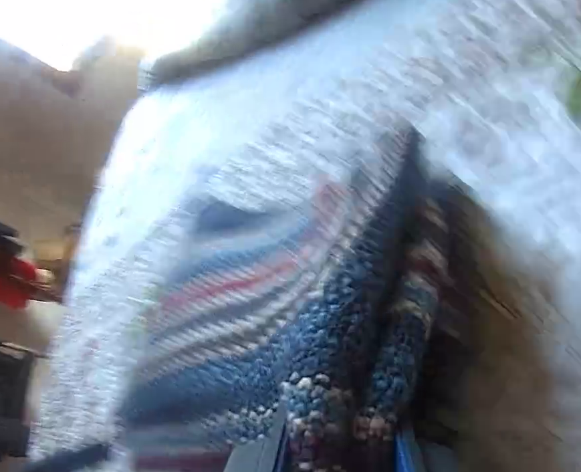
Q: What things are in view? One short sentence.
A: A striped knitted item, a pale textured surface under it, gripper tips, and blurry background objects, one of them red.
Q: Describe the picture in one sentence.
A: A blurry close-up shows a gripper at a folded, multicoloured knitted item lying on a pale, textured surface.
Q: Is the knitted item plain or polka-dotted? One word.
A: Striped
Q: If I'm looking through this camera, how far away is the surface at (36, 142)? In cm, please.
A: ~229 cm
